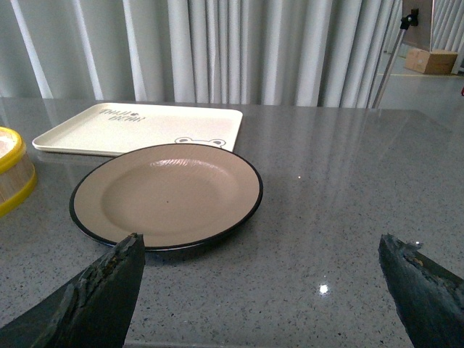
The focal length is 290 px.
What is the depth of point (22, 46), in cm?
77.8
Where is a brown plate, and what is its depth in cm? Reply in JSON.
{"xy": [181, 195], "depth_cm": 38.3}
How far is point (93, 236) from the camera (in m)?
0.267
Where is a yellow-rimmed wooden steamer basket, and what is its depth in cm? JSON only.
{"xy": [18, 177], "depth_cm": 38.4}
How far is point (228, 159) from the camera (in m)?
0.413
